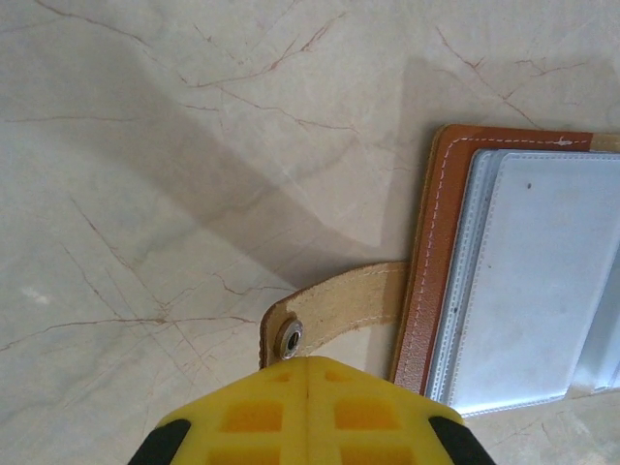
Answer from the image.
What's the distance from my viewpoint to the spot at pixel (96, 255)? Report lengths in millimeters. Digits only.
91
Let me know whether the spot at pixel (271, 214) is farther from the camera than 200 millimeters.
no
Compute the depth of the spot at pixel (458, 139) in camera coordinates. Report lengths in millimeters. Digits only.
104
